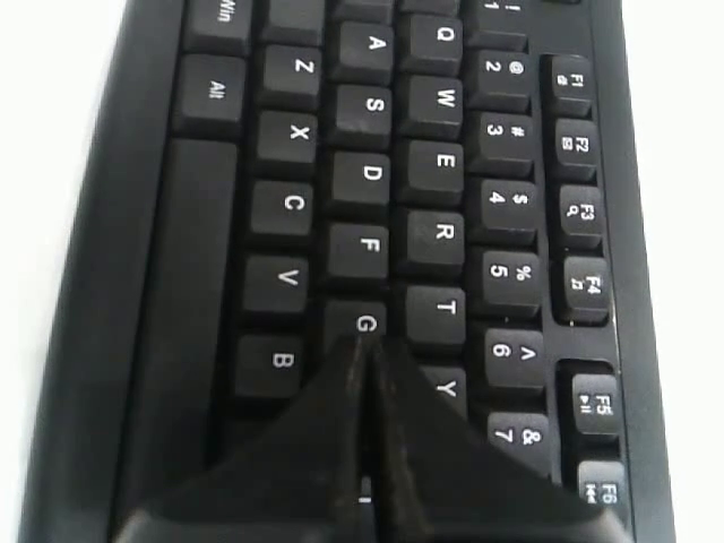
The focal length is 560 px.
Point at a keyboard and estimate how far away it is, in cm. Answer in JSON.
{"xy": [318, 172], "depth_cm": 14.2}
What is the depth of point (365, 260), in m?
0.135
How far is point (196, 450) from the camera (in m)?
0.120
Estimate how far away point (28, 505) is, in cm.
12.1
